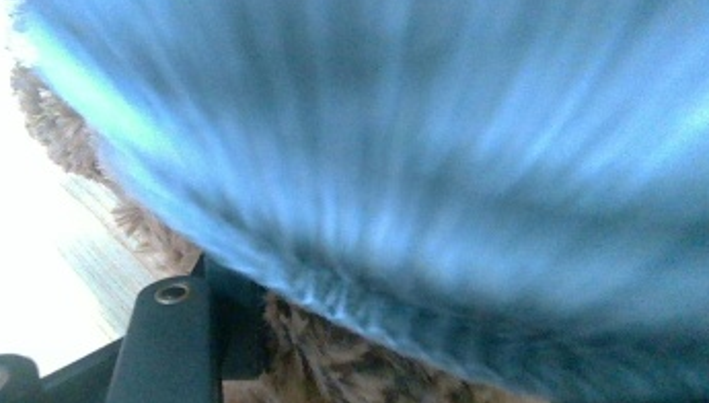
* **greater camera distance (the surface at (x=7, y=311), the surface at (x=9, y=233)):** the surface at (x=9, y=233)
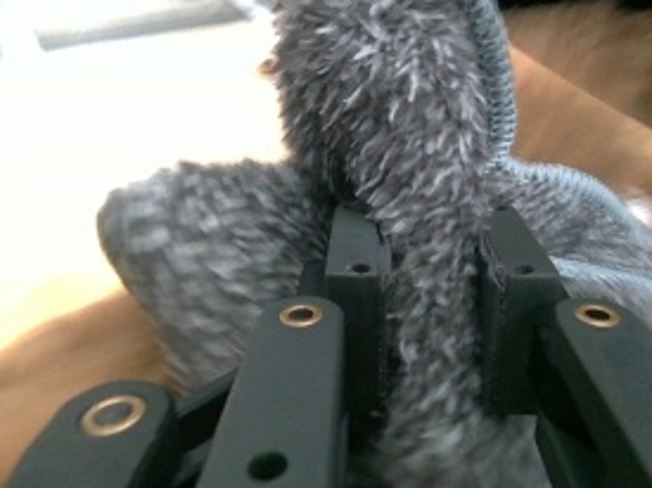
* **greater camera distance (the surface at (x=373, y=207), the surface at (x=309, y=389)):** the surface at (x=373, y=207)
